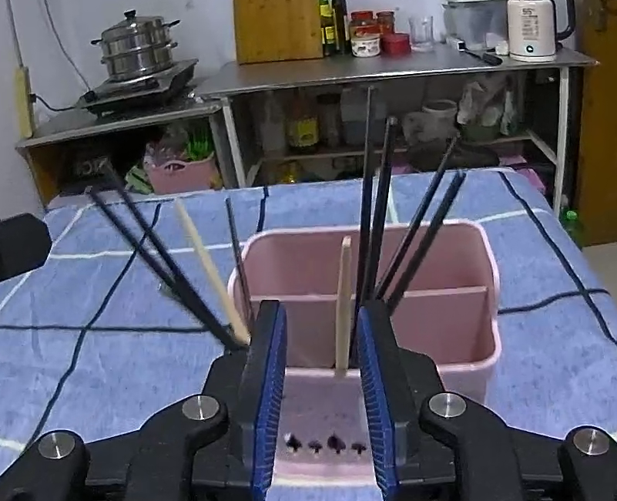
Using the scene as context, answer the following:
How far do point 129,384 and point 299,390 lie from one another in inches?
8.37

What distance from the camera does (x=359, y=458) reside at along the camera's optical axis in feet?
0.94

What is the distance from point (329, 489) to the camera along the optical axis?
287 mm

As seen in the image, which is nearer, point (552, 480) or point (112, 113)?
point (552, 480)

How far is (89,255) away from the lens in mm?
593

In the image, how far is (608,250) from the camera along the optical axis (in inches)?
58.97

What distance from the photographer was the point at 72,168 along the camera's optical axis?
5.021 feet

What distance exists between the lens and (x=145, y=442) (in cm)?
7.1

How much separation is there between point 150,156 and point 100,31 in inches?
26.00

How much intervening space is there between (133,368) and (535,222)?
45.1 centimetres

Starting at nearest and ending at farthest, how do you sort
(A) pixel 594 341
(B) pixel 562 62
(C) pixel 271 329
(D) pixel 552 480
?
1. (D) pixel 552 480
2. (C) pixel 271 329
3. (A) pixel 594 341
4. (B) pixel 562 62

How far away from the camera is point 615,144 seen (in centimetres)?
133.9

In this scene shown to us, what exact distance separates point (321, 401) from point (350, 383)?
24mm

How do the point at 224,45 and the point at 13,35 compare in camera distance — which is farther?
the point at 224,45

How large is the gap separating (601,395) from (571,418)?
34 mm

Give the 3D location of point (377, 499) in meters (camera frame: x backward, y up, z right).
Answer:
(-0.275, -0.161, 0.043)

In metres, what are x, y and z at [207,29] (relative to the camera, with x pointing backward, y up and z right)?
(-1.585, 0.804, -0.377)

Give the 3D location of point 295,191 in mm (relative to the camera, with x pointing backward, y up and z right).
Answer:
(-654, 81, -18)

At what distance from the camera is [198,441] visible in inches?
2.89

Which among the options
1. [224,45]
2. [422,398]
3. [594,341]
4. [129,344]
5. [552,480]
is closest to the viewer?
[552,480]

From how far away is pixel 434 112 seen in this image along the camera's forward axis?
61.08 inches

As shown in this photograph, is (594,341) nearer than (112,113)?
Yes

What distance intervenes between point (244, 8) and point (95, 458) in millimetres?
1696
